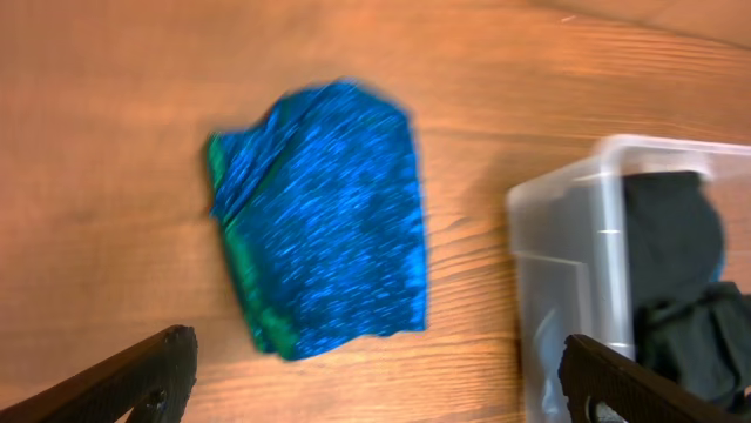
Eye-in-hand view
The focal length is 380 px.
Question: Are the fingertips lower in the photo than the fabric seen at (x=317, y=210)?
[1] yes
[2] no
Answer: [1] yes

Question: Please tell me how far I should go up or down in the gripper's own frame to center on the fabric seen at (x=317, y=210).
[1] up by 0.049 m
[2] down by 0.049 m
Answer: [2] down by 0.049 m

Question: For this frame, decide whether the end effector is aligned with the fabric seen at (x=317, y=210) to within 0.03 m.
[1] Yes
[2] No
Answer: [2] No

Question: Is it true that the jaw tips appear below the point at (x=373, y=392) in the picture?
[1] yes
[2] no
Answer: [2] no

